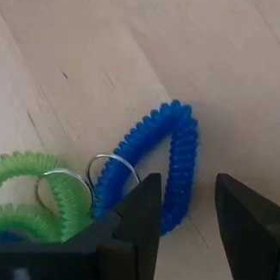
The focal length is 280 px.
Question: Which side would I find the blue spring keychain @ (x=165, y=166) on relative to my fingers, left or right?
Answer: left

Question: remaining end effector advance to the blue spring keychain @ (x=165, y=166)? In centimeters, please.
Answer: roughly 0.9 cm

